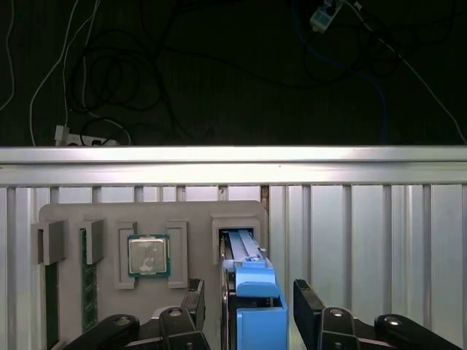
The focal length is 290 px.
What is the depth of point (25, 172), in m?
0.270
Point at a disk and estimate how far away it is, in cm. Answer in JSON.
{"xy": [259, 307], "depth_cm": 12.4}
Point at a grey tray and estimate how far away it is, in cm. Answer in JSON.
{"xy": [110, 214], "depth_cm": 26.3}
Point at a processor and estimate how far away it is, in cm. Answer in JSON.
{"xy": [147, 255], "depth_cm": 25.3}
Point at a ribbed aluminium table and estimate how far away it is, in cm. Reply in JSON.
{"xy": [365, 233], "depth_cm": 27.9}
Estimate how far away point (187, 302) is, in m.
0.118
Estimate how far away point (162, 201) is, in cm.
27.2
